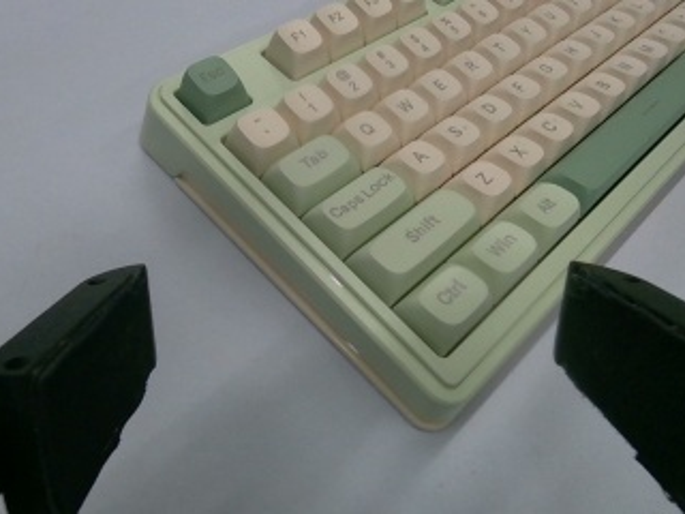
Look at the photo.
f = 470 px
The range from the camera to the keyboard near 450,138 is 0.16 meters.
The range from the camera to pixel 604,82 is 0.18 meters.
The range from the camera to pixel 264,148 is 0.14 meters.
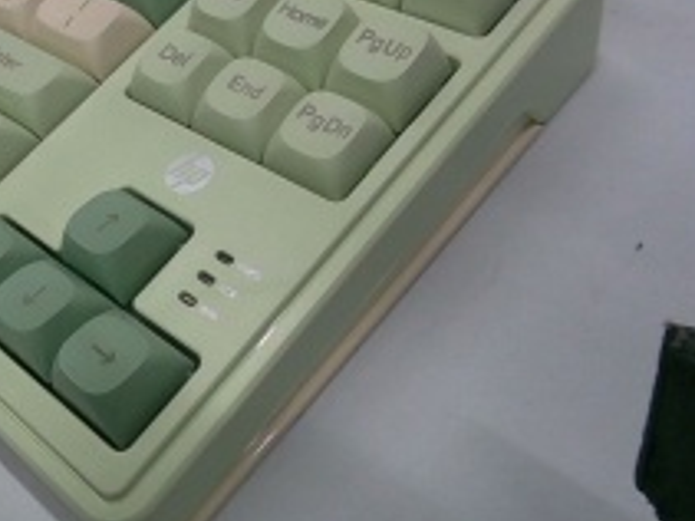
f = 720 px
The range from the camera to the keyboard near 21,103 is 0.15 meters.
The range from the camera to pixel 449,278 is 0.15 meters.
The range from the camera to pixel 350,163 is 0.13 meters.
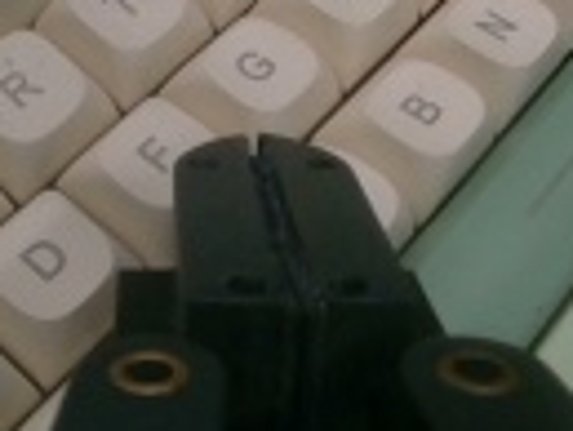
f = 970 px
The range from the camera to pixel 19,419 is 0.10 meters.
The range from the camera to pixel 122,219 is 0.11 meters.
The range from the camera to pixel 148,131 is 0.12 meters.
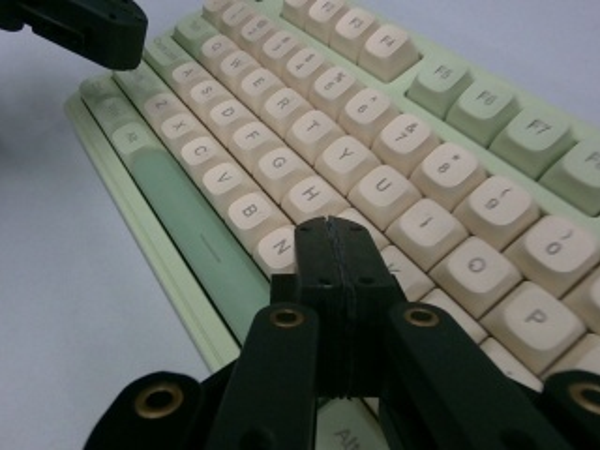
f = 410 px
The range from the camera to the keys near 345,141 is 0.14 meters.
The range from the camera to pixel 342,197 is 0.14 meters.
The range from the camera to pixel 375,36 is 0.16 meters.
